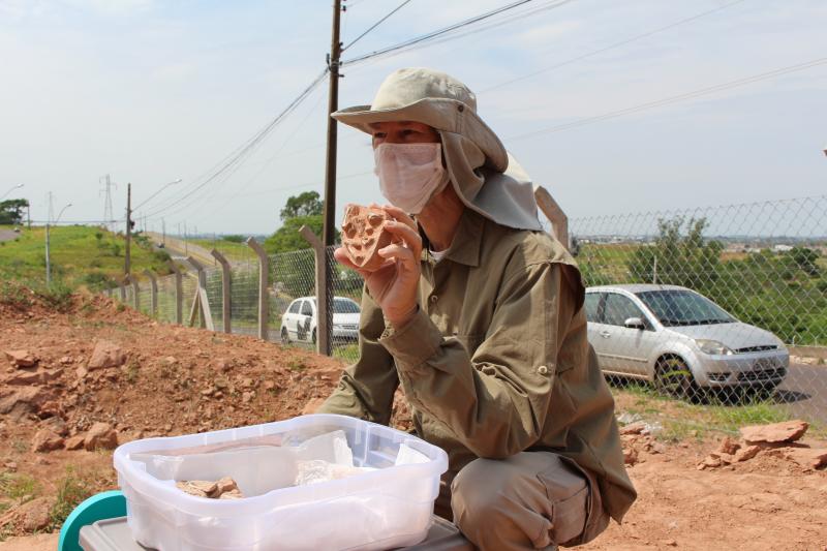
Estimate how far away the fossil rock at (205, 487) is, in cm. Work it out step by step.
Edge pixels: (179, 489), (238, 487)
Physical span ≈ 13.0 cm
Apparent span = √((238 − 179)² + (489 − 487)²) = 59 px
Focal length ≈ 830 px
Distance from the camera = focal length × physical span ÷ apparent span = 830 × 13.0 ÷ 59 = 182.9 cm
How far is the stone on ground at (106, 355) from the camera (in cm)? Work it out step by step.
Edge pixels: (89, 358), (125, 358)
Physical span ≈ 32.5 cm
Apparent span = 125 − 89 = 36 px
Distance from the camera = focal length × physical span ÷ apparent span = 830 × 32.5 ÷ 36 = 749.3 cm
